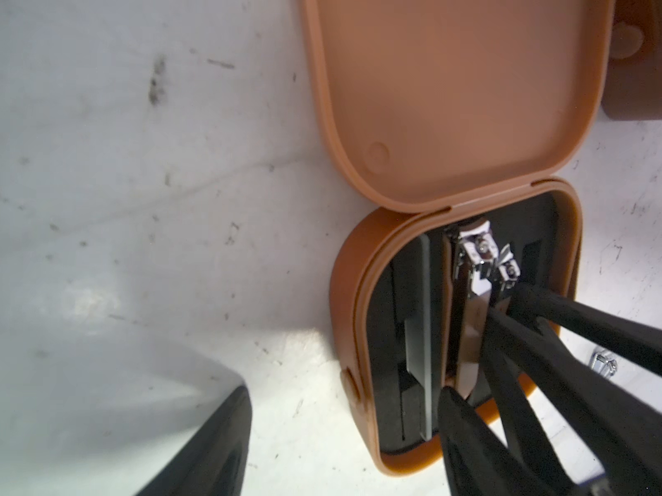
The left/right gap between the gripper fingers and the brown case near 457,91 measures 33 mm to the right.
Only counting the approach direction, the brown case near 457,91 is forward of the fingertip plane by 32 mm.
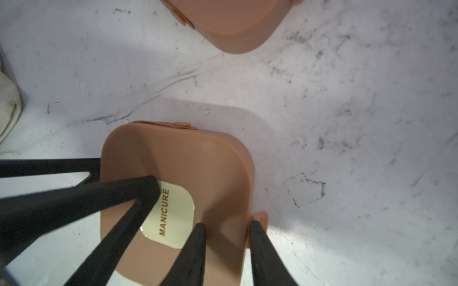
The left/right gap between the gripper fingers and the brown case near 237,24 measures 5 mm to the right.
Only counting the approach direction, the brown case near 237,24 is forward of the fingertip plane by 35 mm.
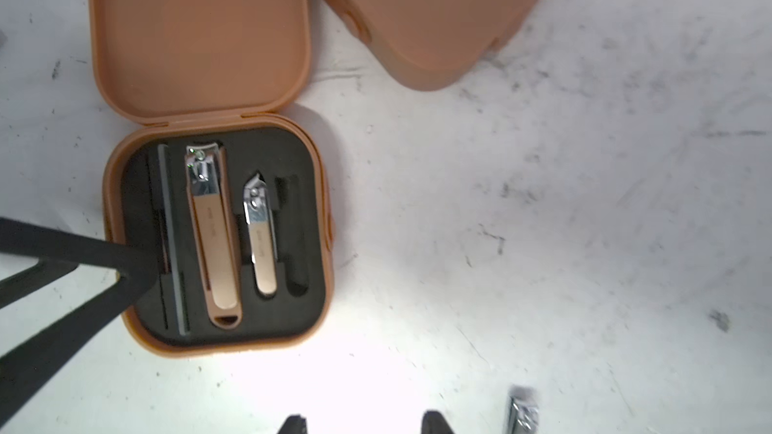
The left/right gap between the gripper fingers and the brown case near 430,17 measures 29 mm to the right.
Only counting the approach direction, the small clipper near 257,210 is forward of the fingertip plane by 92 mm.
